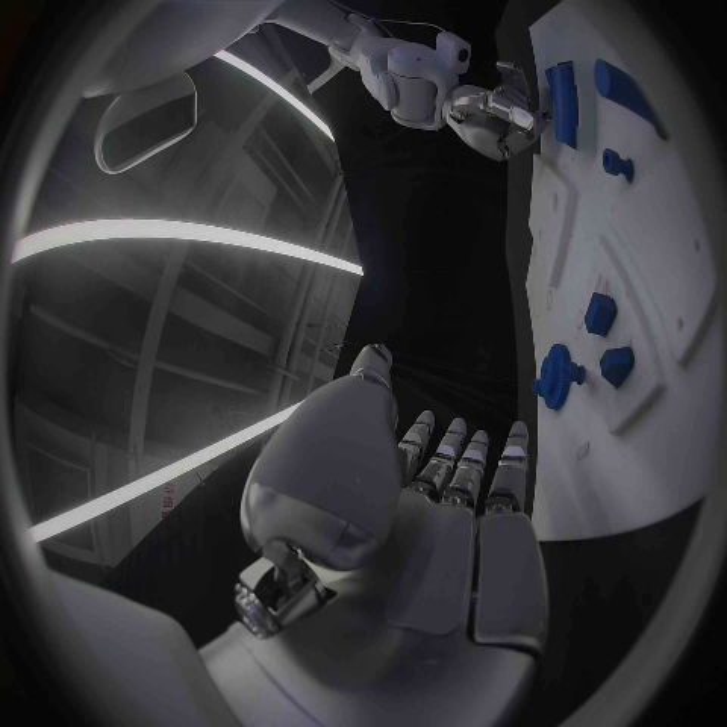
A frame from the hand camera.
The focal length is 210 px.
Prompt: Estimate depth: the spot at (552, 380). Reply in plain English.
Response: I'd estimate 16 cm.

